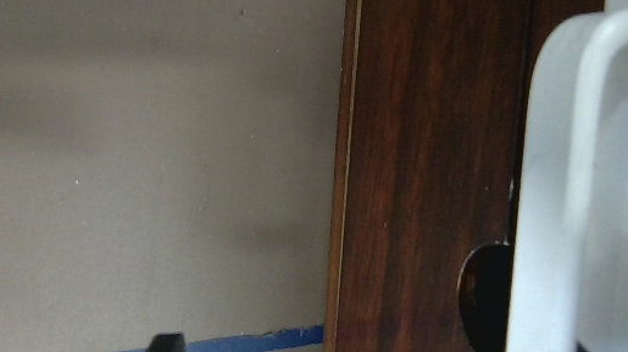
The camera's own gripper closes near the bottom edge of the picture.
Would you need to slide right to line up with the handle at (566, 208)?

Yes

